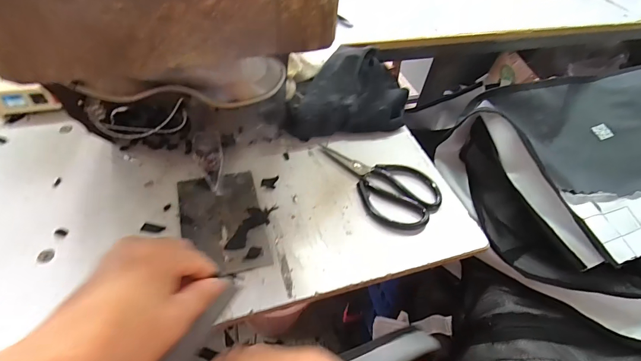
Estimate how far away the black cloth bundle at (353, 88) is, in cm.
54.4
